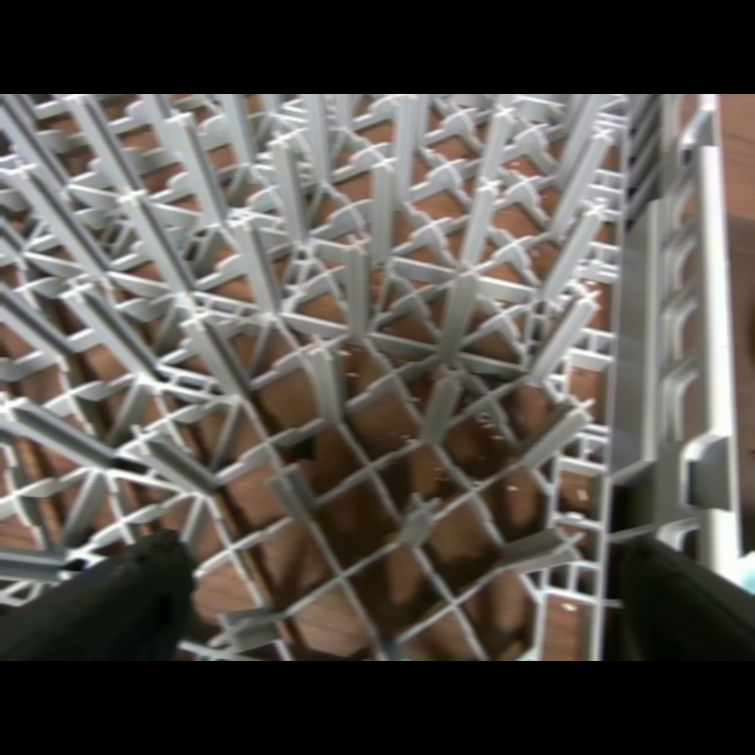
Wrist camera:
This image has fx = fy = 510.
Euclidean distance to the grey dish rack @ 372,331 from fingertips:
217 mm
